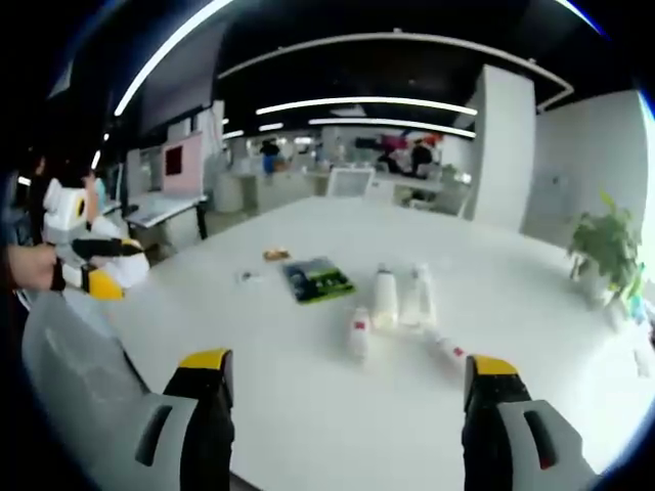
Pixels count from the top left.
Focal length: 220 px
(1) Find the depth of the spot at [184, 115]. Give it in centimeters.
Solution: 43.8cm.
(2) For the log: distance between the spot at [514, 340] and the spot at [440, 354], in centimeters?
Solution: 16.6cm.
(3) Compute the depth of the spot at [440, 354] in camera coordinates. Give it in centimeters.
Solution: 27.4cm.
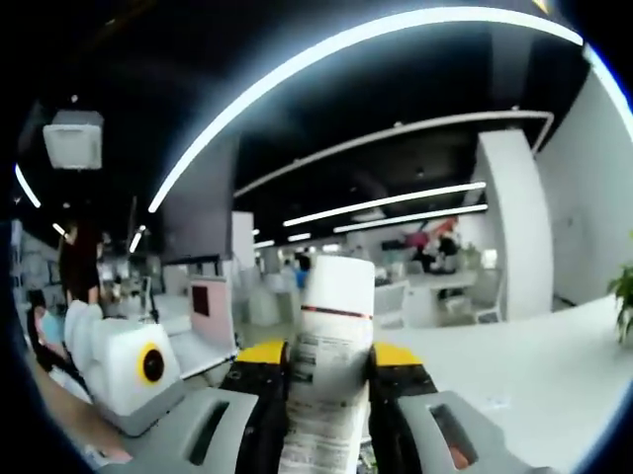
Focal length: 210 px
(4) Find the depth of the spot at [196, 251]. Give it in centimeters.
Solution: 54.9cm.
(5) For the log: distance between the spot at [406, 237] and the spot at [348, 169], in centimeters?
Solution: 227.0cm.
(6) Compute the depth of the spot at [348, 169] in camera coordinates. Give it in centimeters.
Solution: 358.3cm.
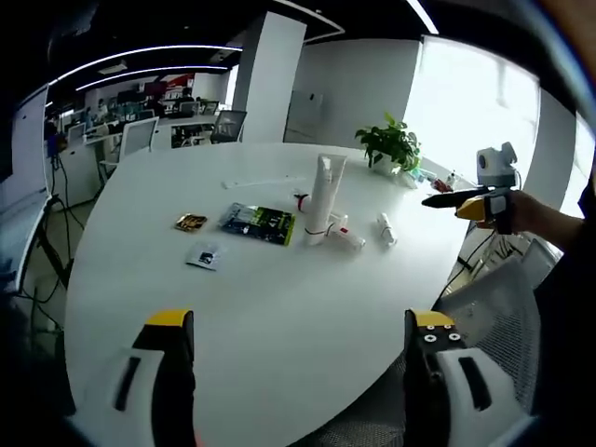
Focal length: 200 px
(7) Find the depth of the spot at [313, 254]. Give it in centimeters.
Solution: 37.8cm.
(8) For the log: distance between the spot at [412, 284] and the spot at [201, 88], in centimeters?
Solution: 659.6cm.
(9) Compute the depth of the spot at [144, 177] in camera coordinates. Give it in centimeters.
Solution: 52.1cm.
